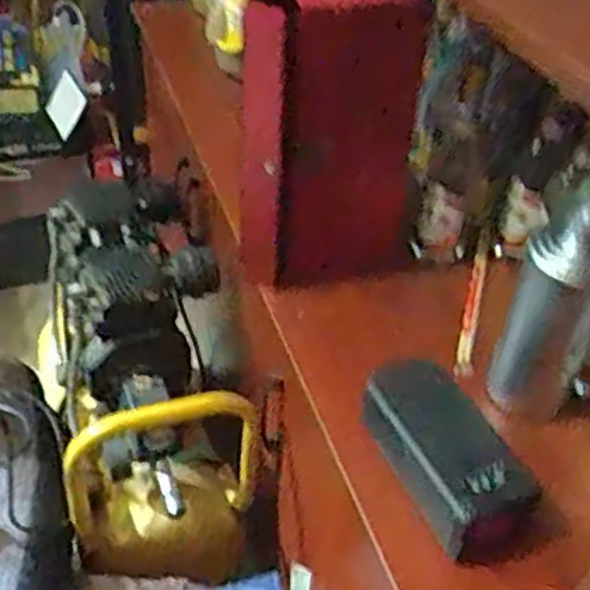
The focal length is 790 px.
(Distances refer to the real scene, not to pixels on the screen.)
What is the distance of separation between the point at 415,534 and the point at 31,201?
1.237 metres

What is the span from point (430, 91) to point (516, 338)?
1.070 feet

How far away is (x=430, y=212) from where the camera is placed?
2.732 ft

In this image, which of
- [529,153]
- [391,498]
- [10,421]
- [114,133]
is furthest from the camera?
[114,133]

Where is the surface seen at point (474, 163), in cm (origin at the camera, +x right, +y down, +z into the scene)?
(19.9, -14.6, 87.2)

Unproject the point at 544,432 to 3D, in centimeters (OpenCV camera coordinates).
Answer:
(22.5, 12.4, 70.4)

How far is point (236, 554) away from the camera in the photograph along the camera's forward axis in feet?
3.452

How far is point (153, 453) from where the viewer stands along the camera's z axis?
3.068ft

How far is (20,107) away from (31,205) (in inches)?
7.66

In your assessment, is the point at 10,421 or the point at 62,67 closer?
the point at 10,421

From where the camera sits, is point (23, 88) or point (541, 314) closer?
point (541, 314)

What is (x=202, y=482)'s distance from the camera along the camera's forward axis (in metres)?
1.041

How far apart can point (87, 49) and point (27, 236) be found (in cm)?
39.5

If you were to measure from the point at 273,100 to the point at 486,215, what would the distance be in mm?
303

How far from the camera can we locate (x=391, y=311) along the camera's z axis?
0.812m

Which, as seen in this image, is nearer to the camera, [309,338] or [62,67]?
[309,338]

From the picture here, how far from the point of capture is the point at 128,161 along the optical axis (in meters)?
1.533

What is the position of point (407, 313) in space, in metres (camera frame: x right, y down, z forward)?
(0.116, 0.019, 0.809)

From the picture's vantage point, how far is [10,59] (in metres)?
1.594

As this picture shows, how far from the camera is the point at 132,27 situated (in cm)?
139.5

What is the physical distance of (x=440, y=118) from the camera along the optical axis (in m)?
0.876

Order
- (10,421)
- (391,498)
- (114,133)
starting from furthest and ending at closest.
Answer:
(114,133) → (10,421) → (391,498)

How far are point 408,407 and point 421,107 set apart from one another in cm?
39.5
